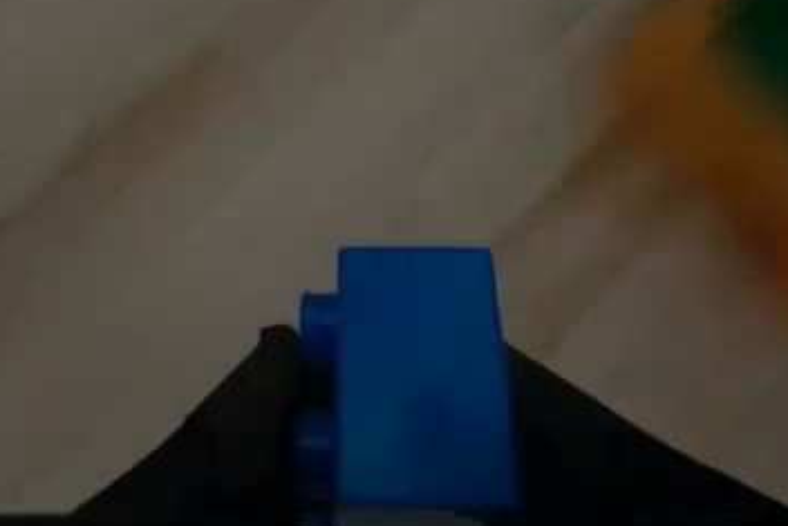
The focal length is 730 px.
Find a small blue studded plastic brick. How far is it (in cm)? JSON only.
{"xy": [419, 383], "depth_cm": 8.2}
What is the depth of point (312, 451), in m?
0.080
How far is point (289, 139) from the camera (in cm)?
27.6
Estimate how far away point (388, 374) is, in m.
0.082
